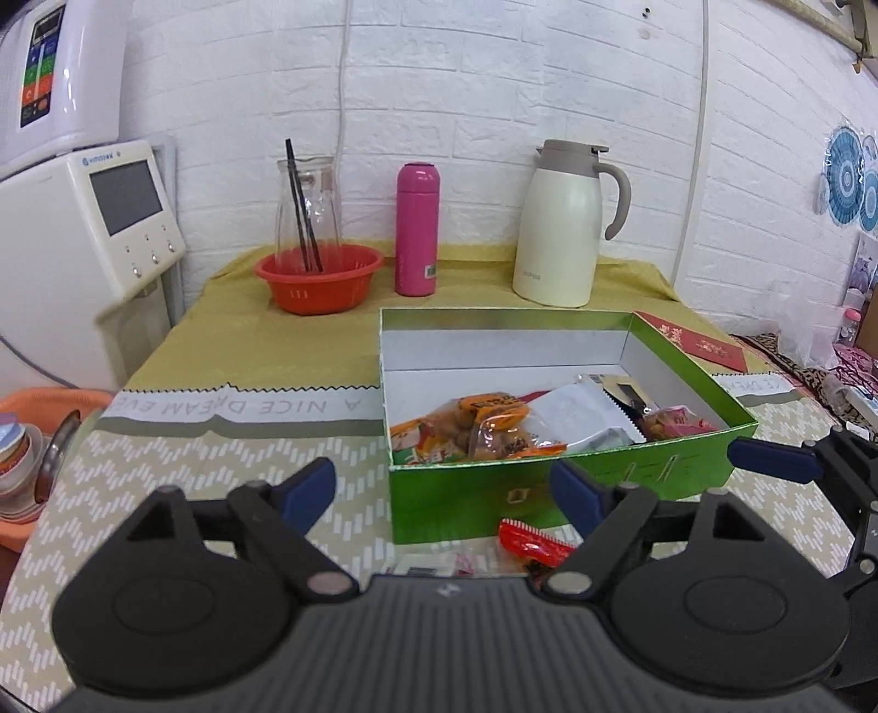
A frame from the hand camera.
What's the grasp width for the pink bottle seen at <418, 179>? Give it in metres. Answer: approx. 0.06 m
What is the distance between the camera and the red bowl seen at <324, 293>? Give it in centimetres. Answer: approx. 50 cm
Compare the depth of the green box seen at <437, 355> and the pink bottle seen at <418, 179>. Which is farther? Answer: the pink bottle
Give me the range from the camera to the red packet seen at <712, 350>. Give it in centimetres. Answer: approx. 52 cm
